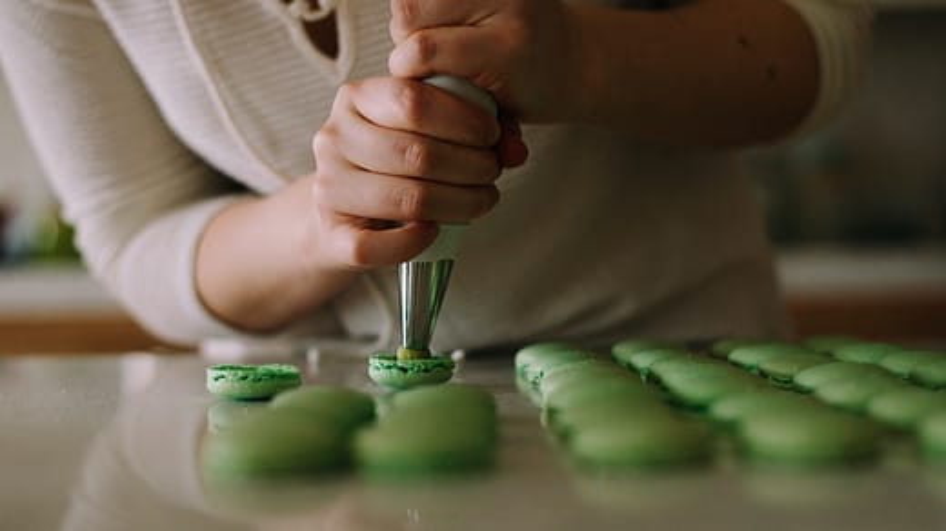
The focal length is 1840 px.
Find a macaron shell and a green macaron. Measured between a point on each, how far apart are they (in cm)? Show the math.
Macaron shell: pixel (251, 380), depth ≈ 78.0 cm
Green macaron: pixel (273, 448), depth ≈ 62.1 cm
Offset across the image ≈ 2.9 cm
Depth offset = 78.0 - 62.1 = 15.9 cm
Total distance = √(offset across the image² + depth offset²) = √(2.9² + 15.9²) = 16.2 cm
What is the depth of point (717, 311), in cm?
107.9
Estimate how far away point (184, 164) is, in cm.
110.9
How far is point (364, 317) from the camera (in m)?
1.046
